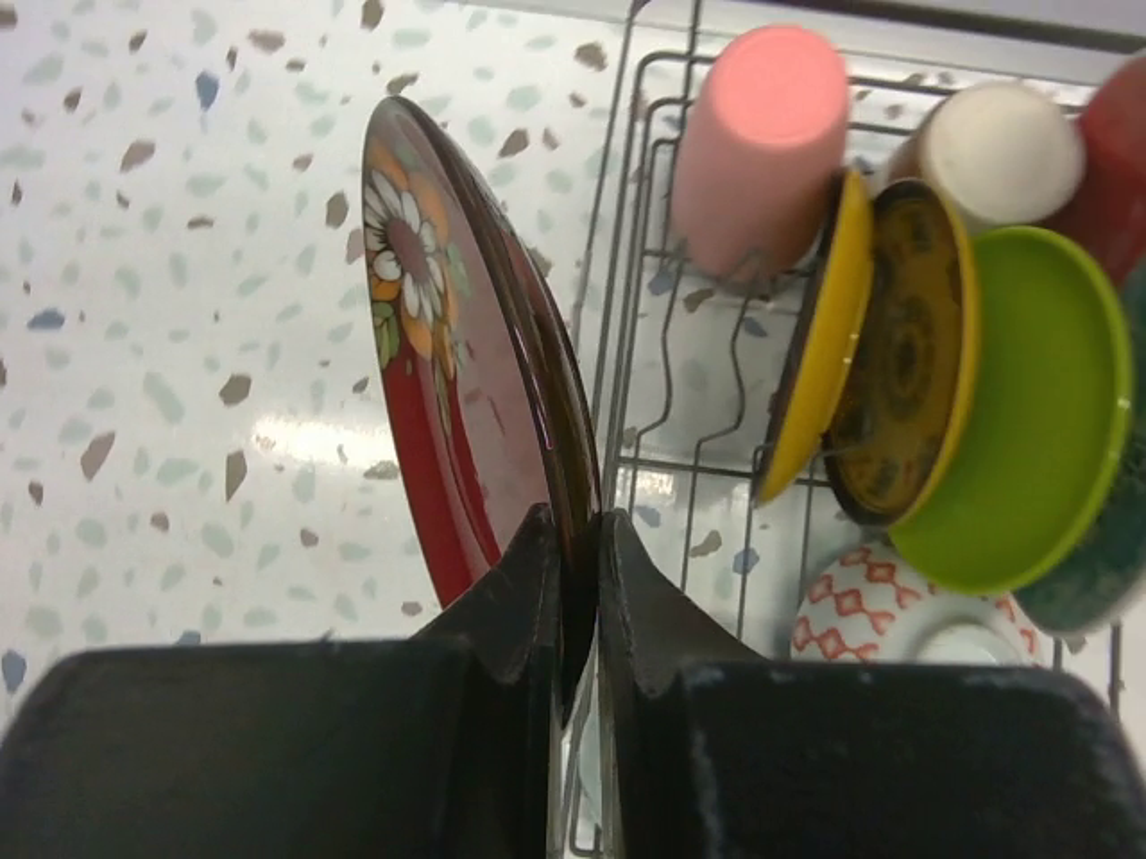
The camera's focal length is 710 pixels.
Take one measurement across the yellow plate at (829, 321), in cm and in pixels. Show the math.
Real span: about 12.1 cm
Opposite edges: (781, 490), (866, 193)
Apparent span = sqrt((866 - 781)^2 + (490 - 193)^2) = 309 px
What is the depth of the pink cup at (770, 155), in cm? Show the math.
Real span: about 6.1 cm
Opposite edges: (687, 129), (832, 175)
Apparent span = sqrt((832 - 687)^2 + (175 - 129)^2) = 152 px
Depth = focal length * real span / apparent span = 710 * 6.1 / 152 = 28.5 cm
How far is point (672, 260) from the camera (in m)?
0.39
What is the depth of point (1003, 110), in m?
0.29
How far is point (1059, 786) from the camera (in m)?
0.03
